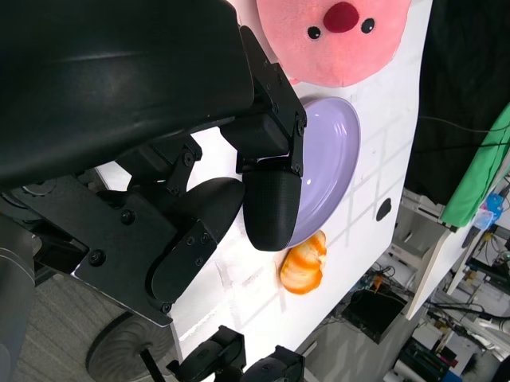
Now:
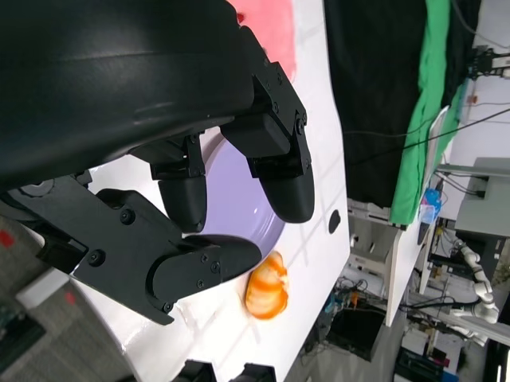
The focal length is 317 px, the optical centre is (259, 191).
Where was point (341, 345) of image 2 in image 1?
[353, 322]
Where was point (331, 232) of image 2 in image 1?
[378, 219]
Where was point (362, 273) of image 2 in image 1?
[392, 260]
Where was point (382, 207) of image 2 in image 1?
[435, 203]
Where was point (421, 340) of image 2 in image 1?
[434, 336]
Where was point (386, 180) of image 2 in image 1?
[449, 175]
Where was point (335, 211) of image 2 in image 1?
[388, 199]
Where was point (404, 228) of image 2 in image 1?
[454, 230]
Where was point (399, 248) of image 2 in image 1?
[442, 248]
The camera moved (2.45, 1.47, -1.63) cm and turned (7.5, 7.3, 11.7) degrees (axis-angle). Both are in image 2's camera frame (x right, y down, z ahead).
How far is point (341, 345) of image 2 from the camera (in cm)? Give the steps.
Same point in image 1: (353, 322)
Lens distortion: small
With the camera's turn undone = (353, 322) rotated by (-7.5, -7.3, -11.7) degrees = (344, 349)
Disparity in y = 349 − 345 = 4 px, too small to triangulate
Estimated depth ≈ 279.1 cm
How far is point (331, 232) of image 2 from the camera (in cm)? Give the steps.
Same point in image 1: (378, 219)
Lens distortion: small
With the camera's turn undone = (378, 219) rotated by (-7.5, -7.3, -11.7) degrees = (343, 239)
Disparity in x = 343 − 331 = 12 px
Pixels from centre = 343 − 259 = 84 px
Depth = (focal length × move right − pixels from centre × move ahead) ÷ disparity = (317 × 2.45 − 84 × (-1.63)) ÷ 12 = (776.65 − (-136.92)) ÷ 12 = 913.57 ÷ 12 = 76.1 cm
